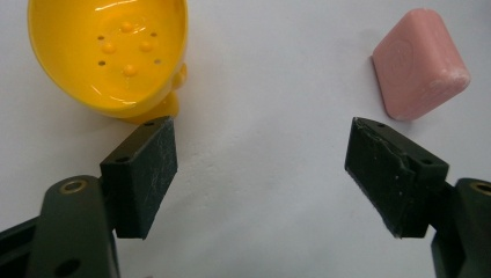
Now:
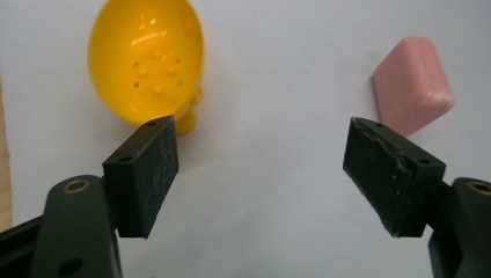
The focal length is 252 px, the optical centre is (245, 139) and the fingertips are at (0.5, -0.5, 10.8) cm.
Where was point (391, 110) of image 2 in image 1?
[398, 92]
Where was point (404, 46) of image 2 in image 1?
[410, 20]
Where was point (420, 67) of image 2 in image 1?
[432, 42]
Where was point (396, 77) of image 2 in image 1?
[403, 54]
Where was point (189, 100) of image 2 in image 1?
[170, 81]
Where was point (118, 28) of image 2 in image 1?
out of view
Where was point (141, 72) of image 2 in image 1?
[108, 47]
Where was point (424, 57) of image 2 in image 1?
[433, 31]
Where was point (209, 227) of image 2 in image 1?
[201, 227]
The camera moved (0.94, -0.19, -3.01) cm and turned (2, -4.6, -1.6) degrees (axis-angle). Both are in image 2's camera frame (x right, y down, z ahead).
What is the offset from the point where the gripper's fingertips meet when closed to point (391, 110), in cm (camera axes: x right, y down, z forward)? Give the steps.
In image 1: (398, 92)
Lens distortion: small
Without the rotation = (398, 92) rotated by (-2, 4.6, 1.6) degrees = (427, 104)
Shift in x = 427 - 391 = 36 px
Pixels from centre = 427 - 245 = 182 px
Depth = (focal length · move right - pixels from centre · move ahead) / shift = (252 · 0.94 - 182 · (-3.01)) / 36 = (236.88 - (-547.82)) / 36 = 784.7 / 36 = 21.8 cm
Right of the camera ≈ 12.8 cm
Down from the camera ≈ -2.5 cm
Offset = (right, down, depth) - fingertips = (12.8, -2.5, 21.8) - (0.5, -0.5, 10.8) = (12.3, -2.0, 11.0) cm
Between the fingers? no
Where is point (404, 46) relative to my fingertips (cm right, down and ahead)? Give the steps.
In image 1: (410, 20)
Lens distortion: small
Without the rotation = (410, 20) rotated by (-2, 4.6, 1.6) degrees = (441, 29)
Shift in x = 441 - 404 = 37 px
Pixels from centre = 441 - 245 = 196 px
Depth = (focal length · move right - pixels from centre · move ahead) / shift = (252 · 0.94 - 196 · (-3.01)) / 37 = (236.88 - (-589.96)) / 37 = 826.84 / 37 = 22.3 cm
Right of the camera ≈ 14.2 cm
Down from the camera ≈ -8.3 cm
Offset = (right, down, depth) - fingertips = (14.2, -8.3, 22.3) - (0.5, -0.5, 10.8) = (13.7, -7.8, 11.5) cm
Between the fingers? no
